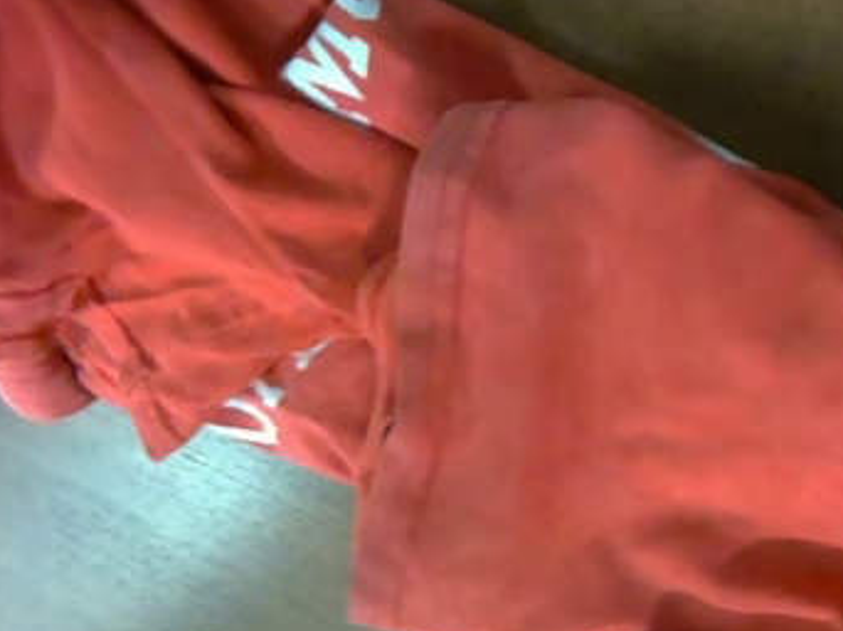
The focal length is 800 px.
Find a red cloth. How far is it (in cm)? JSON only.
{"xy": [730, 437], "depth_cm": 18.9}
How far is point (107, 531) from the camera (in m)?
0.369
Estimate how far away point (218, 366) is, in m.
0.269
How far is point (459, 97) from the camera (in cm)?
21.9
